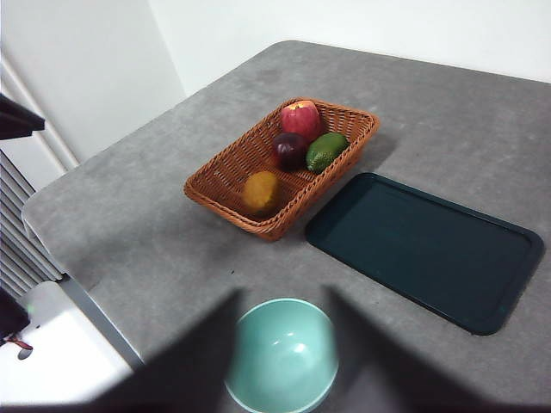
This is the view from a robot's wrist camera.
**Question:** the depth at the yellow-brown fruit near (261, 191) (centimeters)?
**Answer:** 55 cm.

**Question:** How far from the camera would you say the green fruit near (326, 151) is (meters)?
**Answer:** 0.59 m.

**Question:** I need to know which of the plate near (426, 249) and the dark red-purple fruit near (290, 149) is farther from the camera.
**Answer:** The dark red-purple fruit.

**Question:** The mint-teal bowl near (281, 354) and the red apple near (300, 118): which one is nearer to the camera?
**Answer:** The mint-teal bowl.

